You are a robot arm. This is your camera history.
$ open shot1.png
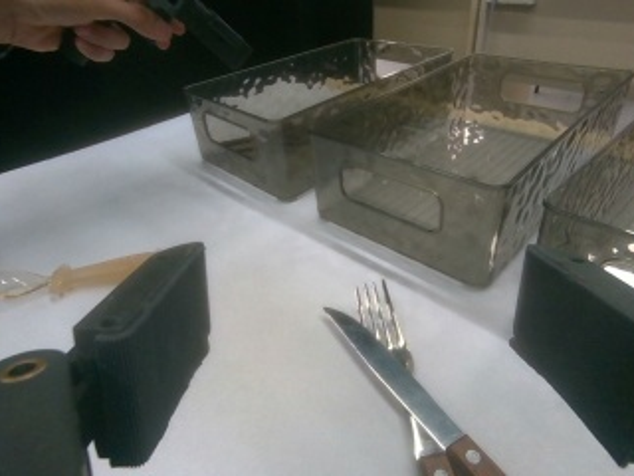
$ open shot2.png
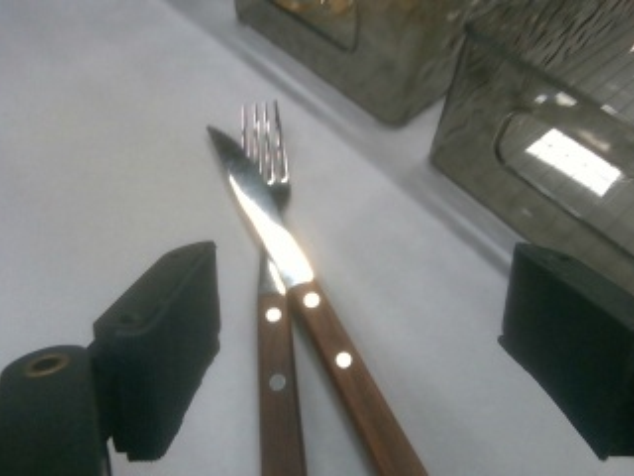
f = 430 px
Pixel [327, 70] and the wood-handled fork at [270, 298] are 14.6 cm apart.
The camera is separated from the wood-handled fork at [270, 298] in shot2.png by 17.7 cm.
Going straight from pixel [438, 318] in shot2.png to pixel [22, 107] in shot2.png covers 25.2 cm.
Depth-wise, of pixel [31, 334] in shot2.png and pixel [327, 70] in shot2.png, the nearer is pixel [31, 334] in shot2.png.
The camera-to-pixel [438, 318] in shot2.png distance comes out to 18.5 cm.
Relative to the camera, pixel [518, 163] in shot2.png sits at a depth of 18.3 cm.
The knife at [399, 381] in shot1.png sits 21.8 cm from the camera.
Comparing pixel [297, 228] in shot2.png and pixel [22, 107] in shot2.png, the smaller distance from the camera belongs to pixel [297, 228] in shot2.png.
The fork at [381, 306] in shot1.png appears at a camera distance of 27.4 cm.
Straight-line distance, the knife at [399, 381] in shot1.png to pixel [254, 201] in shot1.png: 22.9 cm.
